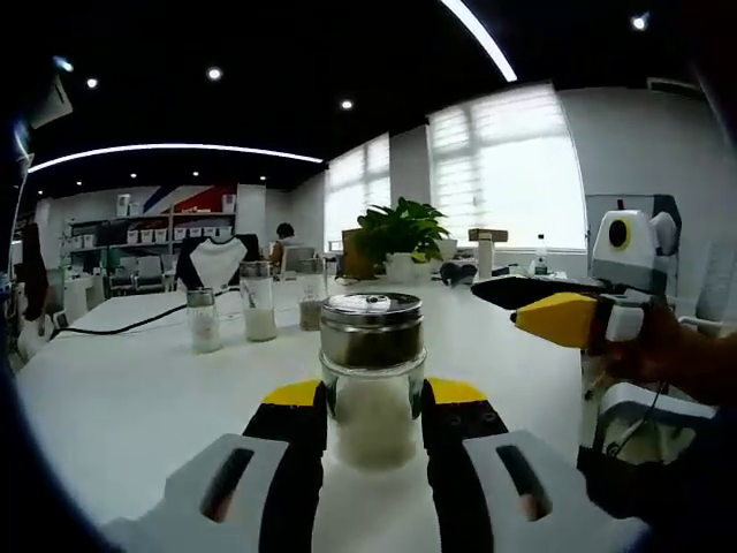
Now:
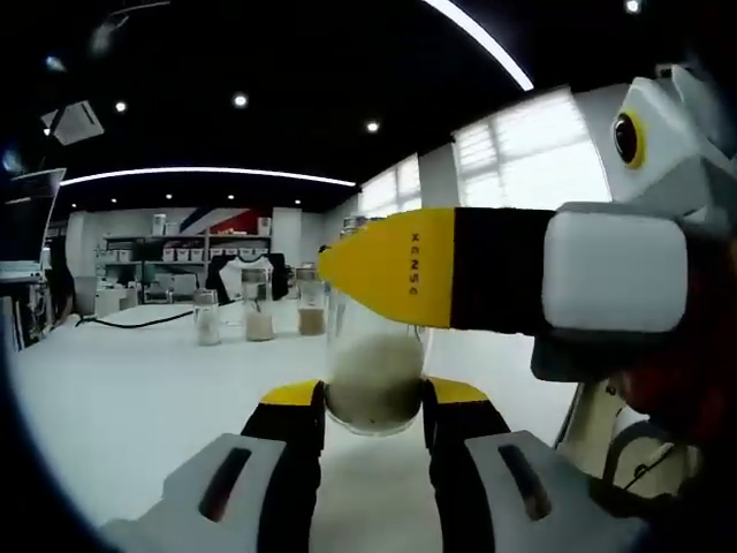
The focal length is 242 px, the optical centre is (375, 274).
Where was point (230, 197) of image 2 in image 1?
[195, 174]
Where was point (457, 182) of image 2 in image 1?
[429, 164]
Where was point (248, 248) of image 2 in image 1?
[212, 226]
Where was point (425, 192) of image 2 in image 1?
[394, 172]
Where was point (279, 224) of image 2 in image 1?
[243, 200]
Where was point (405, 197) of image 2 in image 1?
[374, 176]
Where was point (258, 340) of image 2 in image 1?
[260, 340]
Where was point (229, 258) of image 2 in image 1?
[200, 240]
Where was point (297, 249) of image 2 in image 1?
[262, 227]
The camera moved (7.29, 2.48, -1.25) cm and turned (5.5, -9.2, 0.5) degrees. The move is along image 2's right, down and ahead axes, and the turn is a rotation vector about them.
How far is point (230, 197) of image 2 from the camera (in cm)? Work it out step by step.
Match in image 1: (195, 174)
Lens distortion: too large to triangulate
Depth ≈ 442.1 cm
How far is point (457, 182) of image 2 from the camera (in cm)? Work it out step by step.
Match in image 1: (429, 164)
Lens distortion: too large to triangulate
Depth ≈ 260.0 cm
